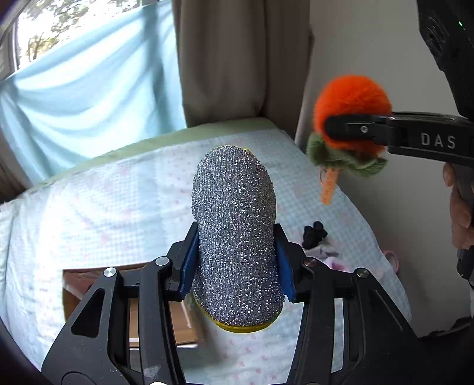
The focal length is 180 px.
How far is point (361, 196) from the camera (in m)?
0.610
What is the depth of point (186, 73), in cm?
61.6
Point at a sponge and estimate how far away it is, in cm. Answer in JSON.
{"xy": [234, 237], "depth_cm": 8.8}
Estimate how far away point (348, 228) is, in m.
0.438
